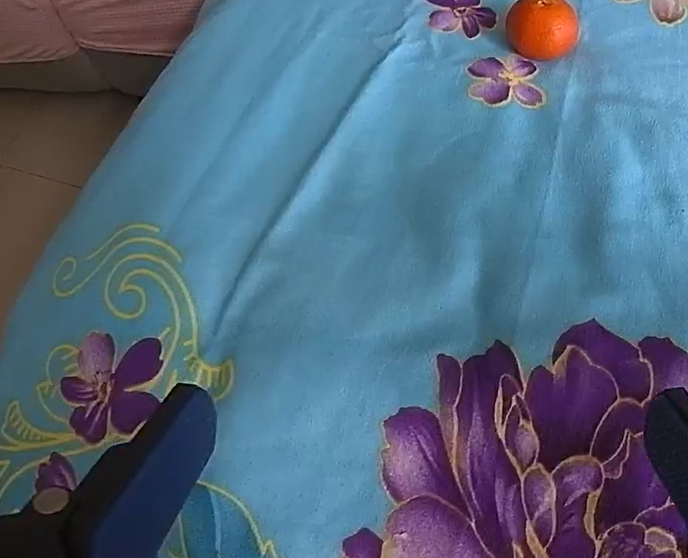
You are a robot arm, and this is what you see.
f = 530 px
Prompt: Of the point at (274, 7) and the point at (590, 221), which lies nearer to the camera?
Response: the point at (590, 221)

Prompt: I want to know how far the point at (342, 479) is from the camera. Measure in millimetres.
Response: ~180 millimetres

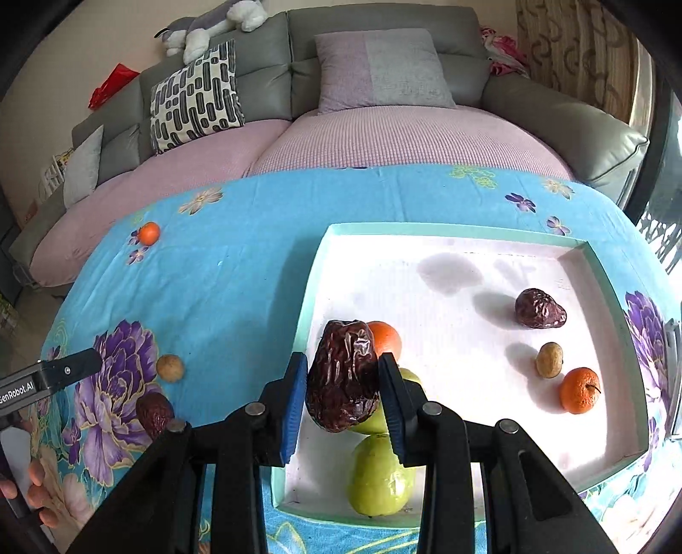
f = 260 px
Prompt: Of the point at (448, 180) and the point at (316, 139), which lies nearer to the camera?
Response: the point at (448, 180)

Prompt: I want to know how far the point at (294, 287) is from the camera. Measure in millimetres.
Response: ~242 millimetres

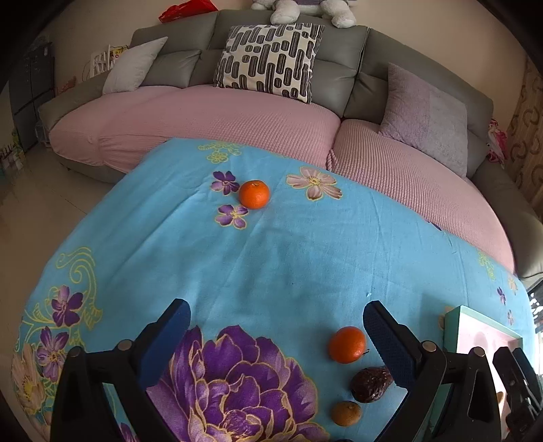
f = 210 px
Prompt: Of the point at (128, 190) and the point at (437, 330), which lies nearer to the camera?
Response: the point at (437, 330)

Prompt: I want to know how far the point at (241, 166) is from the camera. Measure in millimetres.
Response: ~314 millimetres

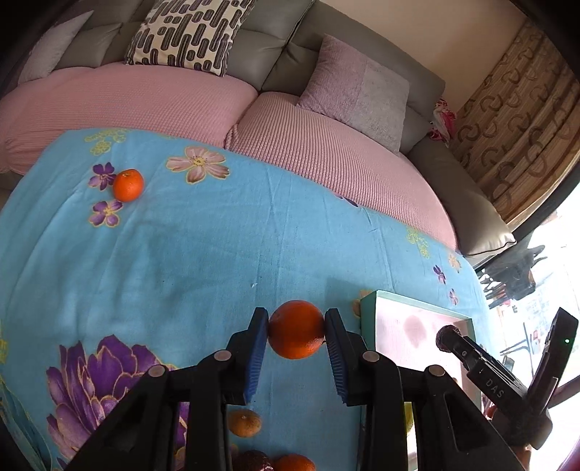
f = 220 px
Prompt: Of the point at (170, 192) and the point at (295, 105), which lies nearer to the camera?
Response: the point at (170, 192)

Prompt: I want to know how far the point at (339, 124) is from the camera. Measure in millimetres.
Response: ~601 millimetres

